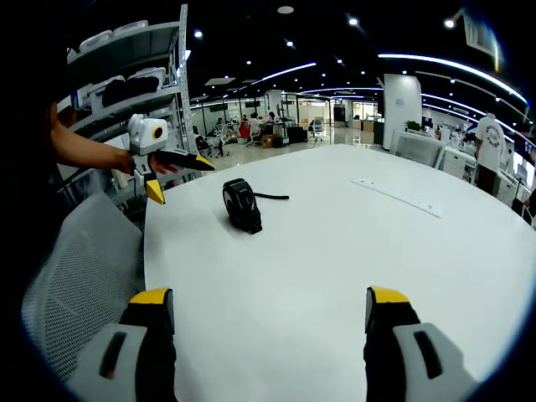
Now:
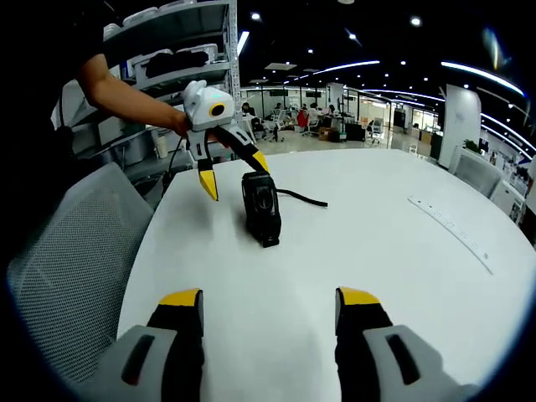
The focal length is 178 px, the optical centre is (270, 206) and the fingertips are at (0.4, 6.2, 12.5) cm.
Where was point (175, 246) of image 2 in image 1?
[177, 252]
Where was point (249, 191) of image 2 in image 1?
[233, 194]
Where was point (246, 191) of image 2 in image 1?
[230, 195]
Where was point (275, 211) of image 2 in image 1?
[254, 206]
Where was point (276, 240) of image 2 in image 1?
[260, 227]
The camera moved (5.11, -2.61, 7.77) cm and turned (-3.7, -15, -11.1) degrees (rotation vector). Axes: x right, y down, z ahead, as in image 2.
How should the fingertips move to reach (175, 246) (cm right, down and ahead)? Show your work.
Match in image 1: (177, 252)
Lens distortion: large, but it has little effect on this depth
Without the rotation = (177, 252) rotated by (3.7, 15, 11.1) degrees = (226, 224)
Shift in x = 226 - 175 = 51 px
Pixels from centre = 226 - 270 = -44 px
Depth = (focal length * move right - pixels from centre * move ahead) / shift = (178 * 5.11 - (-44) * 7.77) / 51 = (909.58 - (-341.88)) / 51 = 1251.46 / 51 = 24.5 cm
Right of the camera: about -14.9 cm
Down from the camera: about 6.3 cm
From the fingertips = (right, down, depth) - fingertips = (-14.9, 6.3, 24.5) - (0.4, 6.2, 12.5) = (-15.3, 0.1, 12.0) cm
If I closed now, would that point be between the fingertips? no
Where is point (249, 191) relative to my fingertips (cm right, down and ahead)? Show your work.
Match in image 1: (233, 194)
Lens distortion: small
Without the rotation = (233, 194) rotated by (3.7, 15, 11.1) degrees = (284, 180)
Shift in x = 284 - 249 = 35 px
Pixels from centre = 284 - 270 = 14 px
Depth = (focal length * move right - pixels from centre * move ahead) / shift = (178 * 5.11 - 14 * 7.77) / 35 = (909.58 - 108.78) / 35 = 800.8 / 35 = 22.9 cm
Right of the camera = (x - centre x) * depth / focal length = (249 - 270) * 22.9 / 178 = -2.7 cm
Down from the camera = (y - centre y) * depth / focal length = (191 - 206) * 22.9 / 178 = -1.9 cm
From the fingertips = (right, down, depth) - fingertips = (-2.7, -1.9, 22.9) - (0.4, 6.2, 12.5) = (-3.1, -8.1, 10.4) cm
If I closed now, would that point be between the fingertips? no
